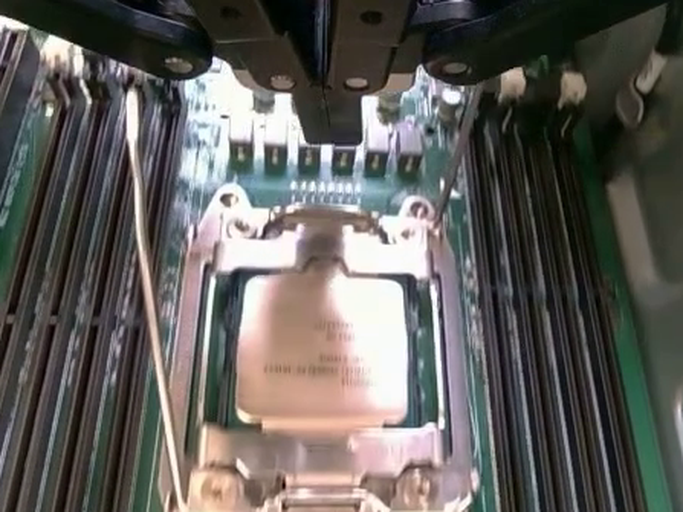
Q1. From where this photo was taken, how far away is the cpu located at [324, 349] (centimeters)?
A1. 15.3

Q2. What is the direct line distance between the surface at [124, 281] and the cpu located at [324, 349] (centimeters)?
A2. 5.7

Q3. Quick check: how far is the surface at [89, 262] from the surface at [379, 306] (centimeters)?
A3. 7.9

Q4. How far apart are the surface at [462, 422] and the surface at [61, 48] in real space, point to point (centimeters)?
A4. 15.7

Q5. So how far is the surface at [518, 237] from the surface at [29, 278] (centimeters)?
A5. 13.8

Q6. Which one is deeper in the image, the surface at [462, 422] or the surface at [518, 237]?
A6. surface at [518, 237]

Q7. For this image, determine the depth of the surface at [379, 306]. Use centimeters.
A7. 16.0

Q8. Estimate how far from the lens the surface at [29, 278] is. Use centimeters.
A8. 16.2

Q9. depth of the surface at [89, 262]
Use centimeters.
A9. 16.6

